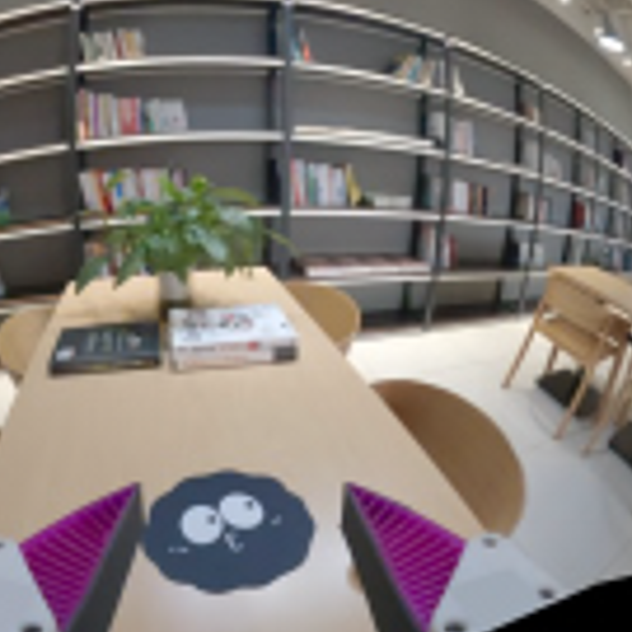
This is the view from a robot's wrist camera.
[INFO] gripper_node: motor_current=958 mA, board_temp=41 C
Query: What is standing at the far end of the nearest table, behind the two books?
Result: A leafy green plant
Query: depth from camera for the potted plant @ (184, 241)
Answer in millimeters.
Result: 877 millimeters, roughly.
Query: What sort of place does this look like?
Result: It looks like a library or reading room with tall bookshelves along the wall.
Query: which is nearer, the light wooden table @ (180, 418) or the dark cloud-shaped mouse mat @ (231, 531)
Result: the dark cloud-shaped mouse mat
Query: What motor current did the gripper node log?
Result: 958 mA
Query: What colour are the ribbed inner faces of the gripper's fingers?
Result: Purple-magenta
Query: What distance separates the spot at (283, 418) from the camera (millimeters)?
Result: Looks like 695 millimeters.
